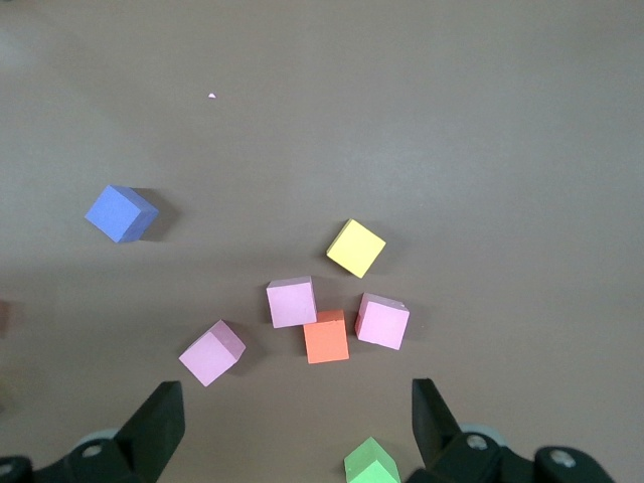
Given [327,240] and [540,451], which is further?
[327,240]

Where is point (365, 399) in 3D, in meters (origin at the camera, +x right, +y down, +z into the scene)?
(0.067, 0.255, 0.631)

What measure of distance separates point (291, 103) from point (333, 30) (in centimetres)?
12.3

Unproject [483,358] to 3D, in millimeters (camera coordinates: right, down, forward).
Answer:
(256, 186, 622)

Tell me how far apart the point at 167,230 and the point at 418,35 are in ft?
1.584

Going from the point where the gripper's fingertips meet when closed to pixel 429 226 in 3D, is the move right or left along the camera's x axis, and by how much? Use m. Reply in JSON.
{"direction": "right", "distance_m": 0.173}

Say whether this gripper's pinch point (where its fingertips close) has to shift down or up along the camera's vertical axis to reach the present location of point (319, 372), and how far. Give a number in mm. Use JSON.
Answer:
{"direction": "down", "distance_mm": 150}

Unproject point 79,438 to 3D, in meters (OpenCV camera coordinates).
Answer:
(-0.404, 0.323, 0.638)

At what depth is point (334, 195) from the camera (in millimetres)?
600

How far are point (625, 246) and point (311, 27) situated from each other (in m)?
0.588

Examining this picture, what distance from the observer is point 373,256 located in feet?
1.801

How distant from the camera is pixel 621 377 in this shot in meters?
0.622

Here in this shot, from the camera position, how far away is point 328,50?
1.901 feet

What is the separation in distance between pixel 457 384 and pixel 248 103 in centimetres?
55.2

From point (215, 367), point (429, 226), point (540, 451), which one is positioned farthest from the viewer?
point (429, 226)

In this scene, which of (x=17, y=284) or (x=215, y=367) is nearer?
(x=215, y=367)

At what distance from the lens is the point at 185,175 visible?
1.964 feet

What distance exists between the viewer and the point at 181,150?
1.952ft

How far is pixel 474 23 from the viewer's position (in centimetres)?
57.4

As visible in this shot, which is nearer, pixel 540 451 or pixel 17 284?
pixel 540 451

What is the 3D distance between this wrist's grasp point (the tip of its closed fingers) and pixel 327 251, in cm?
44.7

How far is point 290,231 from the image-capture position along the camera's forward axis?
60.6 centimetres

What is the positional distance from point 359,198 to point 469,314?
253 mm

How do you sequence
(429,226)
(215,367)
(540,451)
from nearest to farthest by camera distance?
(540,451), (215,367), (429,226)

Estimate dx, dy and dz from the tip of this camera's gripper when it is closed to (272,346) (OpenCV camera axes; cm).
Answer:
(-7.3, 10.6, 46.1)

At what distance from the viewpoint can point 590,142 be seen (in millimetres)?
587

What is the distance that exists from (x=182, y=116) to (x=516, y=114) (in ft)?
1.662
